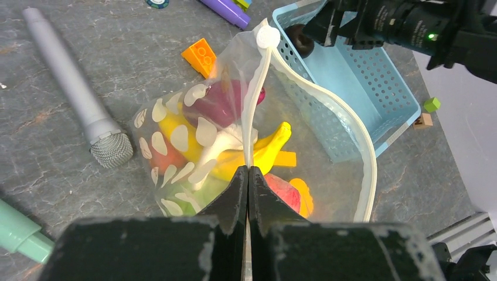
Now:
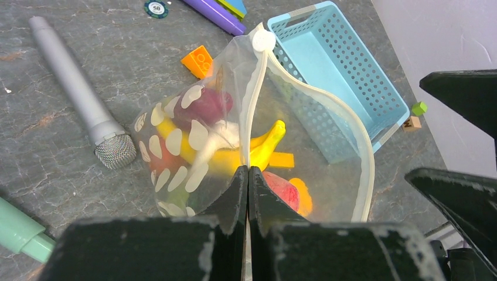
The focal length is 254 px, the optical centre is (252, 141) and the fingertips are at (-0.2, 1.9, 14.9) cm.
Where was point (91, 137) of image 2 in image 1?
[86, 135]
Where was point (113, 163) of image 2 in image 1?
[108, 162]
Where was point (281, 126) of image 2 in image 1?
[286, 128]
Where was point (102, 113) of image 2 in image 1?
[98, 111]
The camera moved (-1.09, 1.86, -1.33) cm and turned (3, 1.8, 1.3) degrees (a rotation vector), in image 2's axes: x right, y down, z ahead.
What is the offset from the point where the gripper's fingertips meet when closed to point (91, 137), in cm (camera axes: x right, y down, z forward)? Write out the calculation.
Match in image 1: (86, 135)
Lens distortion: small
With the camera's turn undone = (86, 135) rotated by (-3, -1.8, -1.3) degrees = (74, 152)
Disparity in x = 74 - 91 = -17 px
Pixels from centre = 74 - 252 = -178 px
Depth = (focal length * move right - pixels from centre * move ahead) / disparity = (254 * (-1.09) - (-178) * (-1.33)) / (-17) = (-276.86 - 236.74) / (-17) = -513.6 / (-17) = 30.2 cm
Right of the camera: about -19.4 cm
Down from the camera: about -0.5 cm
From the fingertips = (right, down, depth) - fingertips = (-19.4, -0.5, 30.2) - (-0.2, 1.9, 14.9) = (-19.2, -2.4, 15.3) cm
Between the fingers? no
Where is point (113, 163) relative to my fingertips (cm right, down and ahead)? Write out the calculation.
Match in image 1: (108, 162)
Lens distortion: small
With the camera's turn undone = (108, 162) rotated by (-3, -1.8, -1.3) degrees = (97, 179)
Disparity in x = 97 - 113 = -16 px
Pixels from centre = 97 - 252 = -155 px
Depth = (focal length * move right - pixels from centre * move ahead) / disparity = (254 * (-1.09) - (-155) * (-1.33)) / (-16) = (-276.86 - 206.15) / (-16) = -483.01 / (-16) = 30.2 cm
Right of the camera: about -16.7 cm
Down from the camera: about 2.6 cm
From the fingertips = (right, down, depth) - fingertips = (-16.7, 2.6, 30.2) - (-0.2, 1.9, 14.9) = (-16.5, 0.7, 15.3) cm
Between the fingers? no
